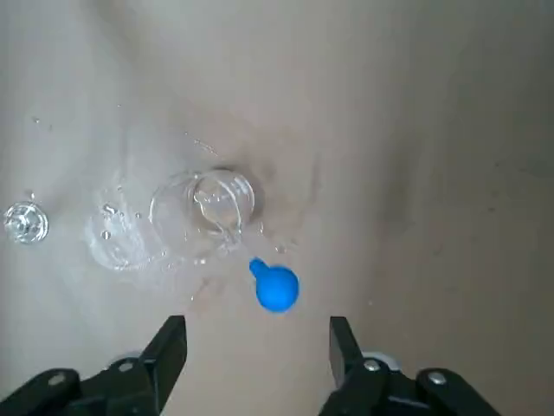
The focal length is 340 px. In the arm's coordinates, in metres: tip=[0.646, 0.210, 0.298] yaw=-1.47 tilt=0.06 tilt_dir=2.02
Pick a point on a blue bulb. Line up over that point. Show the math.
Blue bulb: pixel (278, 285)
Spot straight below the gripper: (284, 220)
Error right in the image ≈ 0.004 m
Error up in the image ≈ -0.014 m
Image right, in the arm's axes = (cos(yaw), sin(yaw)) = (cos(-1.47), sin(-1.47)) = (0.101, -0.995)
Image up, in the arm's axes = (-sin(yaw), cos(yaw)) = (0.995, 0.101)
Move = error right × image right + error up × image up = 0.004 × (0.101, -0.995) + (-0.014) × (0.995, 0.101) = (-0.014, -0.005) m
New position = tip + move = (0.646, 0.210) + (-0.014, -0.005) = (0.632, 0.205) m
Distance to move = √((-0.014)² + (-0.005)²) = 0.015 m
Already lined up (within 0.02 m)? 0.015 < 0.02, so yes
